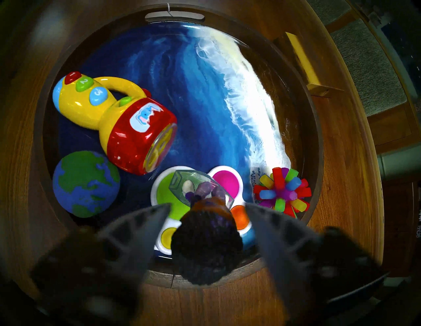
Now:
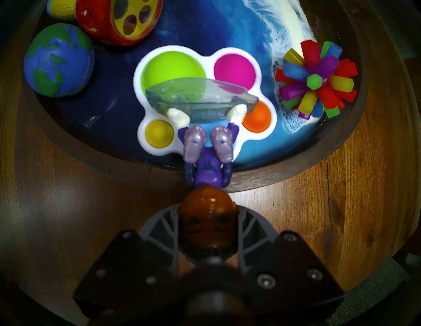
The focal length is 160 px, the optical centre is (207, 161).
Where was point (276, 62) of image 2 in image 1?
[253, 171]
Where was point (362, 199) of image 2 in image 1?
hidden
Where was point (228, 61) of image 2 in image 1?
[220, 177]
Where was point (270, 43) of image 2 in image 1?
[249, 156]
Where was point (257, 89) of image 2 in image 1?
[240, 197]
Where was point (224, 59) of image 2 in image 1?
[217, 176]
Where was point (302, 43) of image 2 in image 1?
[273, 169]
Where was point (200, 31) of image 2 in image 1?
[200, 150]
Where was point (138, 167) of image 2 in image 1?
[164, 275]
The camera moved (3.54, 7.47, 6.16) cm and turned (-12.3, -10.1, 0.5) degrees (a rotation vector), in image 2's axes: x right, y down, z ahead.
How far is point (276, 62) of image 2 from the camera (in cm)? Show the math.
Match in image 1: (253, 171)
Lens distortion: too large to triangulate
Depth ≈ 16.5 cm
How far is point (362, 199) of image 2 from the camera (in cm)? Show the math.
Match in image 1: hidden, so can't triangulate
Depth ≈ 19.9 cm
